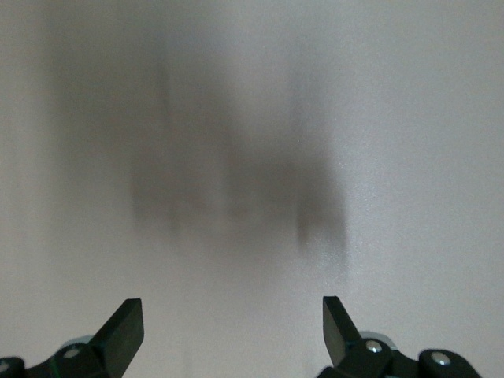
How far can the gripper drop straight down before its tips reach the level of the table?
approximately 6.1 cm
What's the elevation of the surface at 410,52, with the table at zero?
approximately 0.0 cm
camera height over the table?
approximately 21.8 cm
